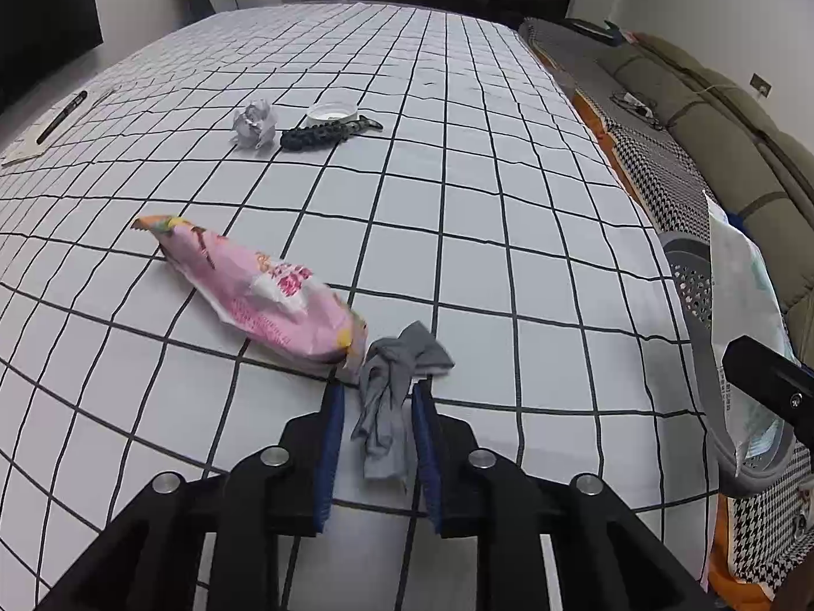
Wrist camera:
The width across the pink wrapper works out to 2.9 centimetres.
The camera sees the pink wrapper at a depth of 12.0 centimetres.
